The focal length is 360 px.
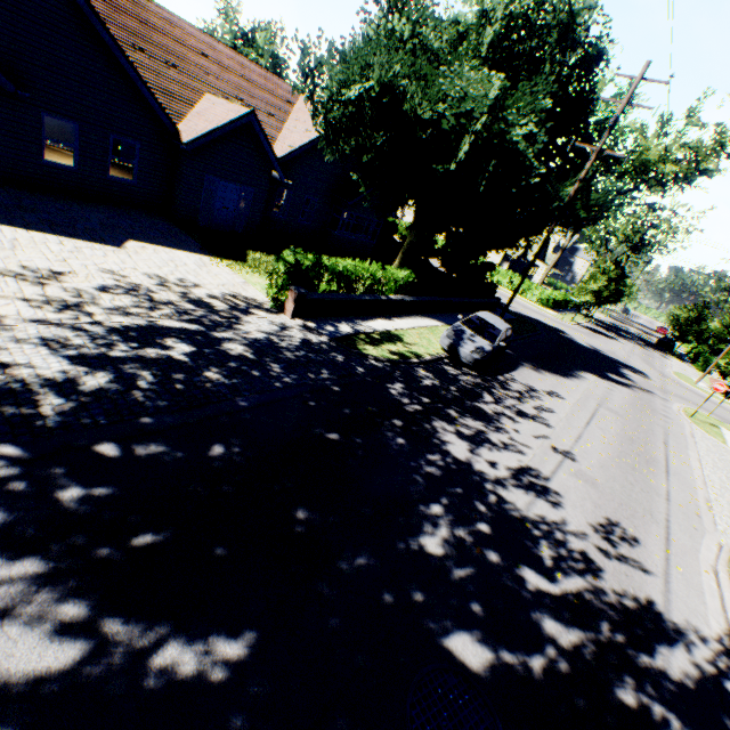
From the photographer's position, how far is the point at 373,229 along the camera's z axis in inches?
1151

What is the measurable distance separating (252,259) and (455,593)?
46.7 ft

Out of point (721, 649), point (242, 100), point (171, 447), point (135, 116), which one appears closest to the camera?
point (171, 447)

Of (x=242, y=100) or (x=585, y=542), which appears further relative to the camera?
(x=242, y=100)

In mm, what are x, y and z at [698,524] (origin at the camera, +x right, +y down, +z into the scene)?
(9076, 4329, 9930)

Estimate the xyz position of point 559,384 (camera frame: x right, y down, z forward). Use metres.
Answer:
(8.81, 0.90, 16.53)

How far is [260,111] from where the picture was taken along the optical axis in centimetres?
1964

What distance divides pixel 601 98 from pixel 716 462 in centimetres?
1570

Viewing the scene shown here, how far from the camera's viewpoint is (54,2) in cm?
1129

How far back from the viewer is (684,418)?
1981 centimetres

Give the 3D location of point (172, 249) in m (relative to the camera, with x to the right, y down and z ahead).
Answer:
(-6.94, -4.18, 13.18)

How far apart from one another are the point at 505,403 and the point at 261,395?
8.37 metres

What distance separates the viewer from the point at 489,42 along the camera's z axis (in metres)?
14.5

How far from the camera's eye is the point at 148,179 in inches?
615

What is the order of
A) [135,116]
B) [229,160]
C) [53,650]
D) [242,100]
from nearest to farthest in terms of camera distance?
[53,650]
[135,116]
[229,160]
[242,100]

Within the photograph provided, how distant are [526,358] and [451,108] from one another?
11525 millimetres

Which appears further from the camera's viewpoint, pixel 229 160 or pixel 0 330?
pixel 229 160

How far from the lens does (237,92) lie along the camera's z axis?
1872 centimetres

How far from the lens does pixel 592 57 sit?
47.6 feet

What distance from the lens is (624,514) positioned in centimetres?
897

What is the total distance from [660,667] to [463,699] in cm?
372

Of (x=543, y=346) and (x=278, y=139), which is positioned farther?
(x=543, y=346)

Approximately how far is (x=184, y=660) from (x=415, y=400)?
292 inches
